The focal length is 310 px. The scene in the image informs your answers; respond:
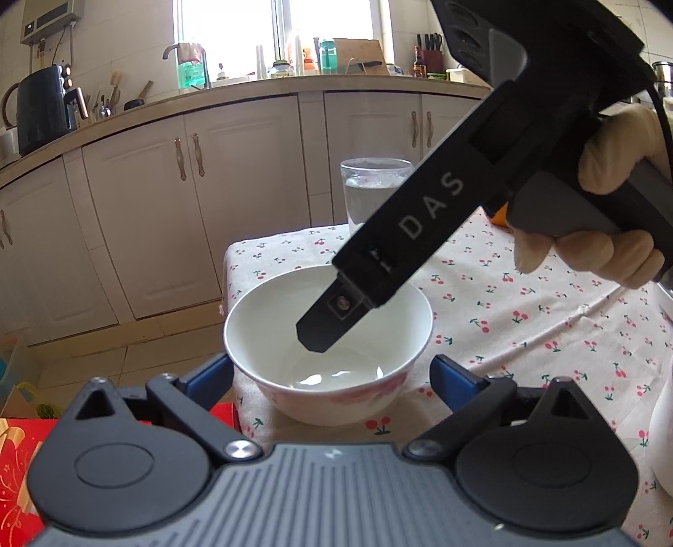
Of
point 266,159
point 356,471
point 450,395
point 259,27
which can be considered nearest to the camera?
point 356,471

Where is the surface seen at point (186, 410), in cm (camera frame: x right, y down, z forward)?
(-4.1, 3.5, 7.5)

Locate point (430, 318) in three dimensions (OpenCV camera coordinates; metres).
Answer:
(0.048, 0.018, 0.150)

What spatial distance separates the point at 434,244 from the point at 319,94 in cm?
101.2

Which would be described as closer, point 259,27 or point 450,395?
point 450,395

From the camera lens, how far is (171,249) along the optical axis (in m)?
0.968

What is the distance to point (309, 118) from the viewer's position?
0.920 meters

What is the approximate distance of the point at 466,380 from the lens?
0.102m

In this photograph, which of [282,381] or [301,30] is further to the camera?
[301,30]

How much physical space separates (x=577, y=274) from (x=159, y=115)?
1.040 meters

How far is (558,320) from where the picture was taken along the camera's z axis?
0.715ft

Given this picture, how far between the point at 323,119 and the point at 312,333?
0.978m

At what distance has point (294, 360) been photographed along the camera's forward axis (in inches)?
7.98

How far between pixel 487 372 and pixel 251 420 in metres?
0.151

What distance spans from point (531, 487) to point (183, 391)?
103 mm

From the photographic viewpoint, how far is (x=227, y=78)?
115.7 cm

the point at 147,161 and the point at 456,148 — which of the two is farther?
the point at 147,161

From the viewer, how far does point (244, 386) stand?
188mm

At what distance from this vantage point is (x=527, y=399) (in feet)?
0.287

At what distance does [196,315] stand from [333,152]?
0.774 metres

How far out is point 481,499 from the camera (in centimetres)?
3.9

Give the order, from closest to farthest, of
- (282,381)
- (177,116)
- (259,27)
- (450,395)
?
(450,395), (282,381), (177,116), (259,27)

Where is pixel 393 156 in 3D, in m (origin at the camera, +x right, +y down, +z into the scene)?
(0.222, -0.467, 1.077)
